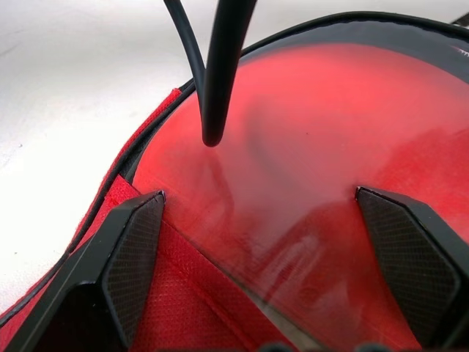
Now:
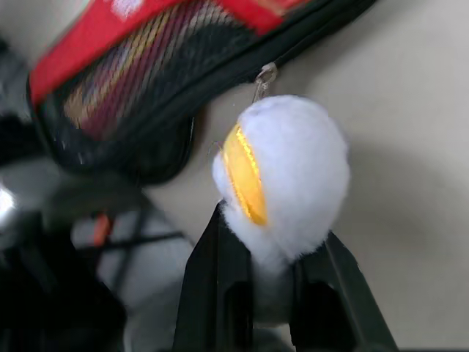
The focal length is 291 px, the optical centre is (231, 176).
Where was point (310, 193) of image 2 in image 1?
out of view
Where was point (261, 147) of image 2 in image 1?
out of view
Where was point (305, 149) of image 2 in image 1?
out of view
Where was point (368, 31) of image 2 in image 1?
out of view
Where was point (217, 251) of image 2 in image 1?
on the gripper
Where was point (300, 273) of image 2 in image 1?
on the gripper
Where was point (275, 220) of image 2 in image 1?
out of view
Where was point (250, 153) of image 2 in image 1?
out of view
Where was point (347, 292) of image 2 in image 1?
on the gripper
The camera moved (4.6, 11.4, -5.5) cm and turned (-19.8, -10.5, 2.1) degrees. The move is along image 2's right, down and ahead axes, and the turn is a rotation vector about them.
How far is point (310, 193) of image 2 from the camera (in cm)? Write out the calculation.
In image 1: out of view, so can't triangulate
Depth by eye ≈ 6.1 cm
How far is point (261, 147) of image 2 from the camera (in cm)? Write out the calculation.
In image 1: out of view, so can't triangulate
Depth by eye ≈ 6.4 cm
